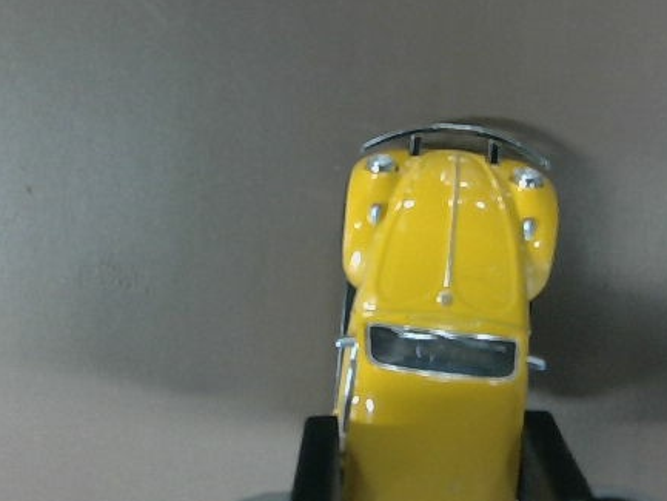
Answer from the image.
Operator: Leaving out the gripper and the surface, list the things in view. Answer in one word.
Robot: Car
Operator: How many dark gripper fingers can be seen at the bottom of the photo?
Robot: There are two dark gripper fingers.
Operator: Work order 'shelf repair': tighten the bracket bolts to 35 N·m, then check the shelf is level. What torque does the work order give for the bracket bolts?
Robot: 35 N·m
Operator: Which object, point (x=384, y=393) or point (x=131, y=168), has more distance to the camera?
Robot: point (x=131, y=168)
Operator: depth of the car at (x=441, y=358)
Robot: 14.3 cm
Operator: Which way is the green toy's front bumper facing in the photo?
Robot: The toy is yellow, and its bumper faces the top.
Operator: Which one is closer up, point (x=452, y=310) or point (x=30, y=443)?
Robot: point (x=452, y=310)
